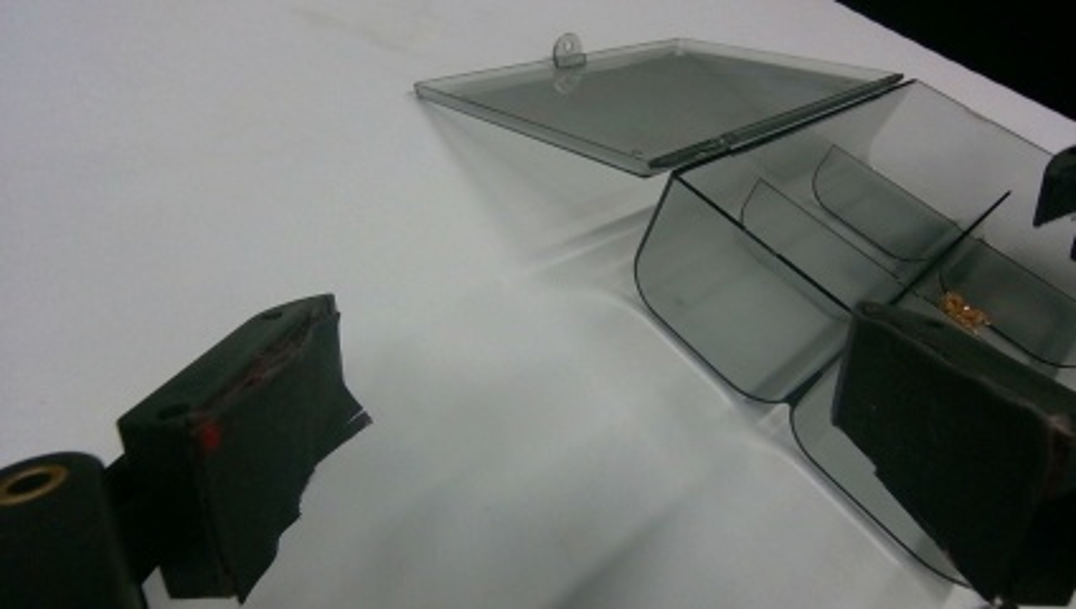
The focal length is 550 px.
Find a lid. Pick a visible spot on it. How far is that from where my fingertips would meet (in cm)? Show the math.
Where the fingertips would meet: pixel (585, 341), depth ≈ 11.4 cm
Lid: pixel (640, 90), depth ≈ 27.2 cm
Ahead = object depth - fingertip depth = 27.2 - 11.4 = 15.8 cm
Right of the fingertips ≈ 4.1 cm
Down from the fingertips ≈ -11.4 cm
Straight-line distance = √(ahead² + right² + down²) = √(15.8² + 4.1² + (-11.4)²) = 19.9 cm
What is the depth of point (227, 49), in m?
0.223
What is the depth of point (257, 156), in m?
0.184
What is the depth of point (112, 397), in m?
0.122
